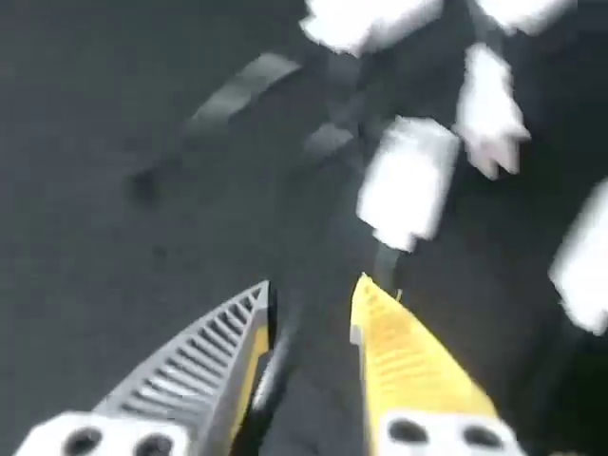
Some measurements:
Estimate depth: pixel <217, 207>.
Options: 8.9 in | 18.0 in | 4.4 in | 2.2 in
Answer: 8.9 in
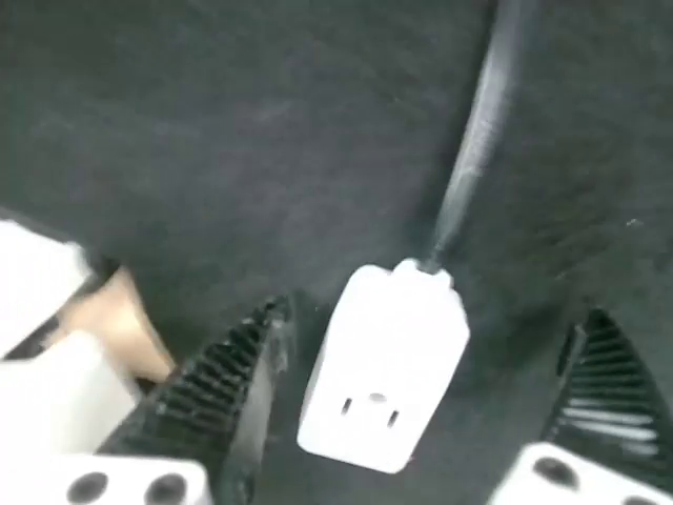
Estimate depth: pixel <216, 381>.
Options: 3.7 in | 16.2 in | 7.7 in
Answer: 3.7 in
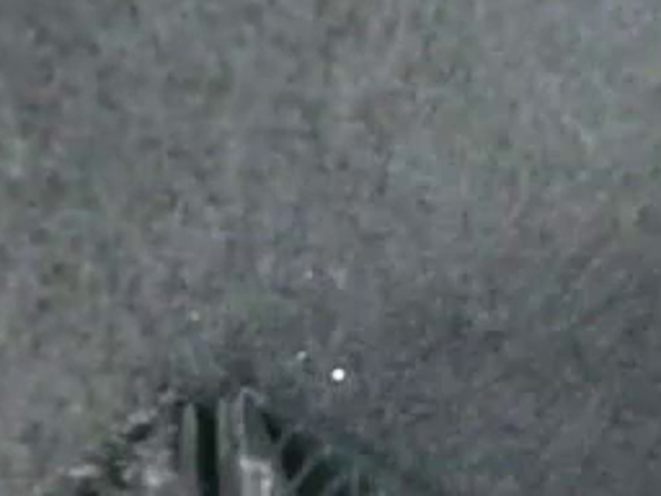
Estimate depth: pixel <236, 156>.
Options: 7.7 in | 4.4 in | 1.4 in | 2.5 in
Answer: 4.4 in
